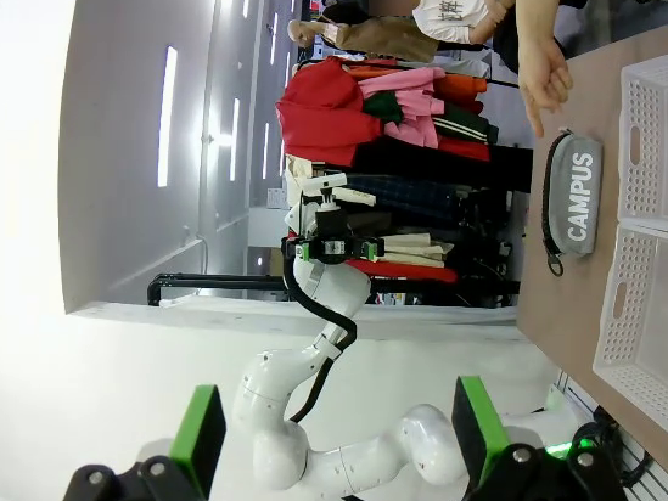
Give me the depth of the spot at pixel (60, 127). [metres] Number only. 1.683
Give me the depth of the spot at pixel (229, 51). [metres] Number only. 4.135
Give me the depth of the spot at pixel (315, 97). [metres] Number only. 1.777
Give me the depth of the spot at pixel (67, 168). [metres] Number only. 1.793
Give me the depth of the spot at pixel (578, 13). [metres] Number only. 1.893
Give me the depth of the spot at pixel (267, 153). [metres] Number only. 6.138
